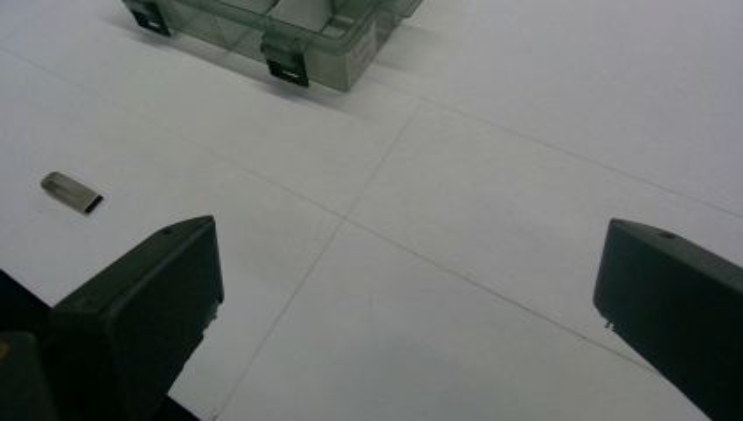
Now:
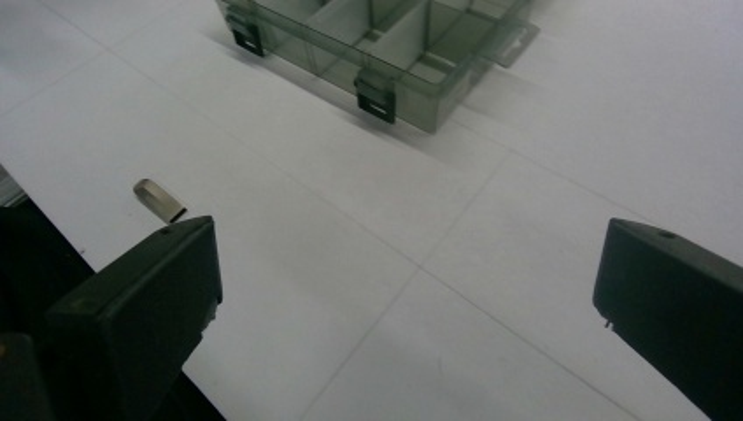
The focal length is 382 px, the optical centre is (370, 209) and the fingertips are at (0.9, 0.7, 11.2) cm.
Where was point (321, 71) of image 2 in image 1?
[231, 44]
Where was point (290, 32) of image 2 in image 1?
[189, 4]
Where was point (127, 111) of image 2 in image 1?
[25, 106]
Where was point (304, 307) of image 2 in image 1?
[232, 274]
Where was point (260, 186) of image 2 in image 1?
[179, 164]
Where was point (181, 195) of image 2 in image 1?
[95, 184]
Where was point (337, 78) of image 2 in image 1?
[248, 49]
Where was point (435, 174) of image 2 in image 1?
[352, 130]
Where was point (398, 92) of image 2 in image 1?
[307, 53]
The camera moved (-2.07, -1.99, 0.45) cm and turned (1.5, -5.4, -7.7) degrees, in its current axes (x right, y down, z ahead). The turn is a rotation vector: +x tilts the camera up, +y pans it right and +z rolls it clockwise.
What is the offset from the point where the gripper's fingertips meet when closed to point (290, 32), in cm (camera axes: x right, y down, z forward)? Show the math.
Match in image 1: (189, 4)
Lens distortion: small
With the camera's turn undone = (189, 4) rotated by (-1.5, 5.4, 7.7) degrees = (260, 5)
Disparity in x = 260 - 290 = -30 px
Pixels from centre = 260 - 370 = -110 px
Depth = (focal length × move right - pixels from centre × move ahead) / disparity = (382 × (-2.07) - (-110) × 0.45) / (-30) = (-790.74 - (-49.5)) / (-30) = -741.24 / (-30) = 24.7 cm
Right of the camera = (x - centre x) × depth / focal length = (290 - 370) × 24.7 / 382 = -5.2 cm
Down from the camera = (y - centre y) × depth / focal length = (32 - 209) × 24.7 / 382 = -11.4 cm
From the fingertips = (right, down, depth) - fingertips = (-5.2, -11.4, 24.7) - (0.9, 0.7, 11.2) = (-6.1, -12.1, 13.5) cm
If I closed now, would that point be between the fingertips? no
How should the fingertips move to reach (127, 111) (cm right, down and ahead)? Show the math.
Match in image 1: (25, 106)
Lens distortion: small
With the camera's turn undone = (25, 106) rotated by (-1.5, 5.4, 7.7) degrees = (102, 84)
Disparity in y = 84 - 111 = -27 px
Pixels from centre = 84 - 209 = -125 px
Depth = (focal length × move down - pixels from centre × move ahead) / disparity = (382 × (-1.99) - (-125) × 0.45) / (-27) = (-760.18 - (-56.25)) / (-27) = -703.93 / (-27) = 26.1 cm
Right of the camera ≈ -16.8 cm
Down from the camera ≈ -6.8 cm
From the fingertips = (right, down, depth) - fingertips = (-16.8, -6.8, 26.1) - (0.9, 0.7, 11.2) = (-17.7, -7.5, 14.9) cm
If I closed now, would that point be between the fingertips? no
